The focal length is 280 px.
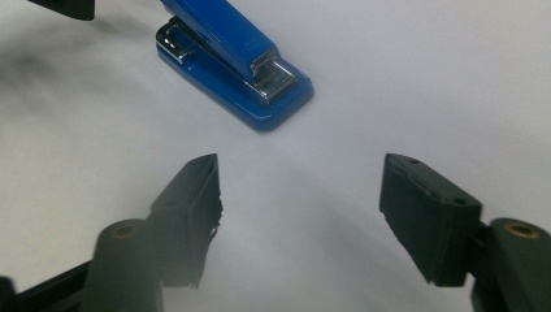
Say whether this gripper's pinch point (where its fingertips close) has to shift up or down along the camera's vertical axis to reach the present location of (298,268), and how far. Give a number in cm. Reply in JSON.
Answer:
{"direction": "down", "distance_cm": 4.6}

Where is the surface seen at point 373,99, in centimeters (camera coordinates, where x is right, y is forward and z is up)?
(6.2, 17.8, 3.5)

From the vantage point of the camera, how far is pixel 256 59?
0.537 ft

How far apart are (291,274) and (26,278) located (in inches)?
5.40

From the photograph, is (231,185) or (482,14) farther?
(482,14)

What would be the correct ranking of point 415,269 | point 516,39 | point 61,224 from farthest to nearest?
point 516,39 → point 61,224 → point 415,269

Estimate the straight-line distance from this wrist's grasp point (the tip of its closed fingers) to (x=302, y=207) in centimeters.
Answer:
4.1

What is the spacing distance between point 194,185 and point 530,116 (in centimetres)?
18.7

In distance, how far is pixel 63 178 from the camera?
0.578 feet

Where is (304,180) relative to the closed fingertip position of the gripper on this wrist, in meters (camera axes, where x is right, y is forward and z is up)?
(0.007, 0.043, -0.007)

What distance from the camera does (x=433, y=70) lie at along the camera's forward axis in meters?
0.18

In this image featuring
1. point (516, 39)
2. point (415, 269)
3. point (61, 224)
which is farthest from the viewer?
point (516, 39)

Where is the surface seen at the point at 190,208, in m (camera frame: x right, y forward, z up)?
(-0.020, 0.068, -0.013)

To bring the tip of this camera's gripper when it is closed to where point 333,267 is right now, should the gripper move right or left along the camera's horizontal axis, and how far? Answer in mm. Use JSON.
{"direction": "right", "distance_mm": 18}

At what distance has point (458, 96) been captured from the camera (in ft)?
0.56

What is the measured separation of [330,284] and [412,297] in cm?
3.5

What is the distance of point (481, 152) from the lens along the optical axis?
0.15 meters

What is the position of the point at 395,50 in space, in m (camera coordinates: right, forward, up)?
(0.085, 0.198, 0.074)

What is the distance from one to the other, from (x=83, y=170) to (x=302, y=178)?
138mm

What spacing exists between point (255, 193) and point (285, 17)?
0.16 meters

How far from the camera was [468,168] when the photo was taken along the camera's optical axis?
0.15 m

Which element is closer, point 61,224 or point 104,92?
point 61,224

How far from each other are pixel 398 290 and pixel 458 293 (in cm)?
2.3

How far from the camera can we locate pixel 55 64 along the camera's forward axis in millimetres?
241

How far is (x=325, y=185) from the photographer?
153 millimetres

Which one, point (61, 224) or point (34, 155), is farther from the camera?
point (34, 155)

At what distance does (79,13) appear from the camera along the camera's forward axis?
187 millimetres
